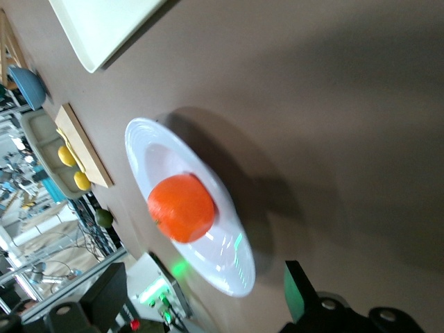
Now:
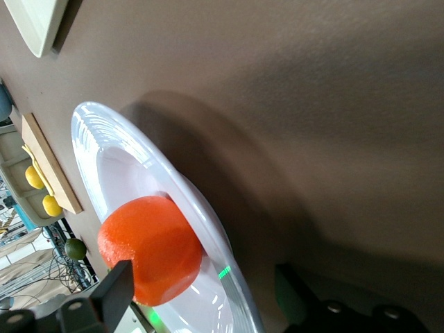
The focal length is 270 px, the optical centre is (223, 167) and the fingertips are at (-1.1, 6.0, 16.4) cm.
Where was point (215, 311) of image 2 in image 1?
[224, 250]
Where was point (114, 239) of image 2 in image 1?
[160, 201]
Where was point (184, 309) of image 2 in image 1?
[202, 249]
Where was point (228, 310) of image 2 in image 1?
[233, 249]
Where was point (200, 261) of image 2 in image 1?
[214, 216]
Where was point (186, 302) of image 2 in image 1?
[204, 244]
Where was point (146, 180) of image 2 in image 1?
[175, 163]
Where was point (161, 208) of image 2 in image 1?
[188, 182]
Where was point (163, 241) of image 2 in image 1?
[190, 202]
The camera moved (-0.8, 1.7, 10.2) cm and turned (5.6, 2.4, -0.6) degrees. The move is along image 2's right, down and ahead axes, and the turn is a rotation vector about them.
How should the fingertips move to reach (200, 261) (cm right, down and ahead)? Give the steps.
Same point in image 1: (214, 216)
Lens distortion: small
Corrected for the turn = (214, 216) rotated by (-5.6, -2.4, 0.6) degrees = (202, 244)
Disparity in y = 244 − 261 = -17 px
Pixels from centre = 244 − 167 = 77 px
Depth = (focal length × move down − pixels from centre × move ahead) ÷ disparity = (270 × 1.7 − 77 × 10.2) ÷ (-17) = (459 − 785.4) ÷ (-17) = -326.4 ÷ (-17) = 19.2 cm
Right of the camera = (x − centre x) × depth ÷ focal length = (200 − 223) × 19.2 ÷ 270 = -1.6 cm
Down from the camera = (y − centre y) × depth ÷ focal length = (261 − 167) × 19.2 ÷ 270 = 6.7 cm
Offset = (right, down, depth) − fingertips = (-1.6, 6.7, 19.2) − (-1.1, 6.0, 16.4) = (-0.5, 0.7, 2.8) cm
Is that point where the fingertips would close? no
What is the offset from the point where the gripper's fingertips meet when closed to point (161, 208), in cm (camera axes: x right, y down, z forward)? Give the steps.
Same point in image 1: (188, 182)
Lens distortion: small
Corrected for the turn = (188, 182) rotated by (-5.6, -2.4, 0.6) degrees = (176, 208)
Disparity in x = 176 − 161 = 15 px
Pixels from centre = 176 − 223 = -47 px
Depth = (focal length × move right − pixels from centre × move ahead) ÷ disparity = (270 × (-0.8) − (-47) × 10.2) ÷ 15 = (-216 − (-479.4)) ÷ 15 = 263.4 ÷ 15 = 17.6 cm
Right of the camera = (x − centre x) × depth ÷ focal length = (161 − 223) × 17.6 ÷ 270 = -4.0 cm
Down from the camera = (y − centre y) × depth ÷ focal length = (208 − 167) × 17.6 ÷ 270 = 2.7 cm
Offset = (right, down, depth) − fingertips = (-4.0, 2.7, 17.6) − (-1.1, 6.0, 16.4) = (-2.9, -3.3, 1.2) cm
Is that point where the fingertips would close? no
